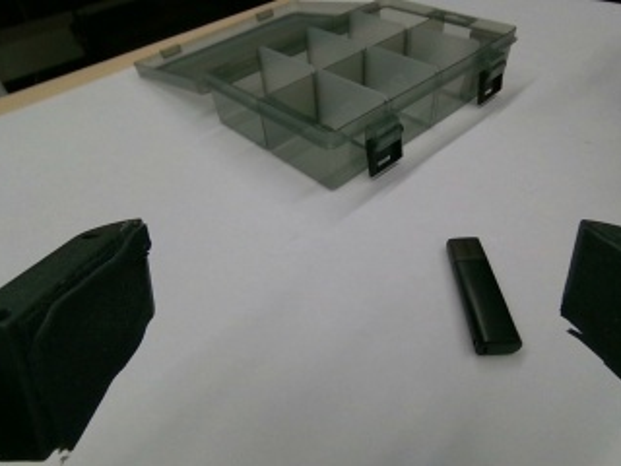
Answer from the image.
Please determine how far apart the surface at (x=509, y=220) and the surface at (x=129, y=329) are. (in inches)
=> Approx. 7.9 in
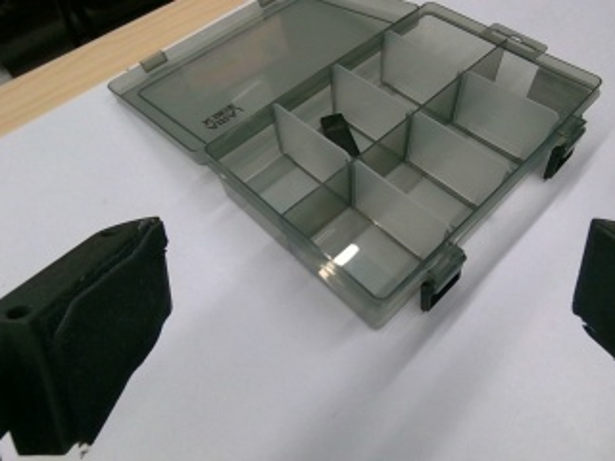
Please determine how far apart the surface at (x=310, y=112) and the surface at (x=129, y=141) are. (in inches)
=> Approx. 5.0 in
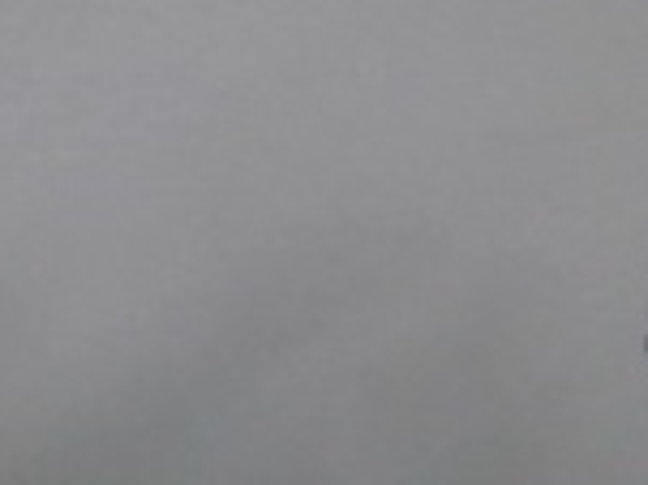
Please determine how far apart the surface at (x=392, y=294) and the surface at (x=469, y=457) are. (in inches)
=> Approx. 1.2 in
